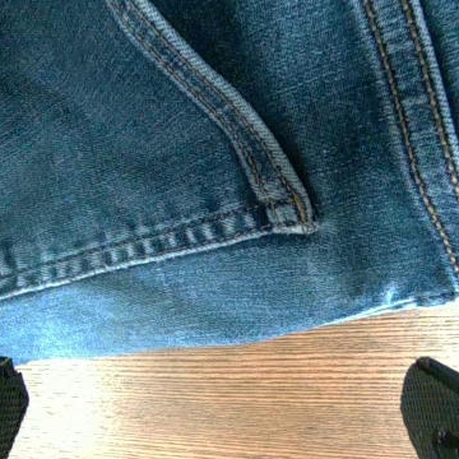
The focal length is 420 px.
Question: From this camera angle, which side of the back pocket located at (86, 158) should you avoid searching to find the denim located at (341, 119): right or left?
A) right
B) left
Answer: B

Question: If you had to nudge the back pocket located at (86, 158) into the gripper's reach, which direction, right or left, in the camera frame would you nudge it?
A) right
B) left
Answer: A

